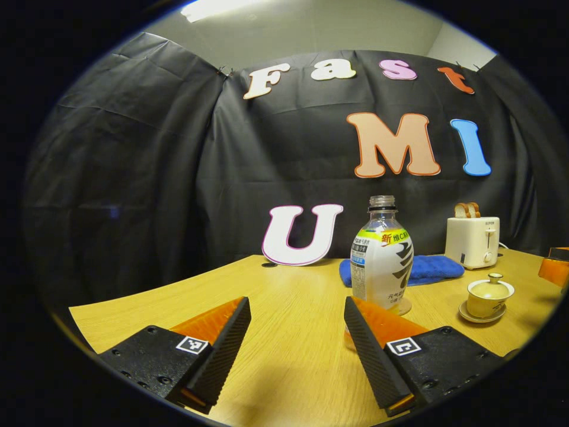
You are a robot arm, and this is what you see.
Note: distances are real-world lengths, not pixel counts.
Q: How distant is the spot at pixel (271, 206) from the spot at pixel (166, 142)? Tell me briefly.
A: 53.2 cm
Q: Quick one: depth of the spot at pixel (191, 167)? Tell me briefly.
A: I'd estimate 73.2 cm.
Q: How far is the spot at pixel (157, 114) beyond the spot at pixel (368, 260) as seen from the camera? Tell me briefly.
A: Around 39.0 cm, I think.
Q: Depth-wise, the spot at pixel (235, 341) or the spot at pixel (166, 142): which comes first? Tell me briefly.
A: The spot at pixel (235, 341), it seems.
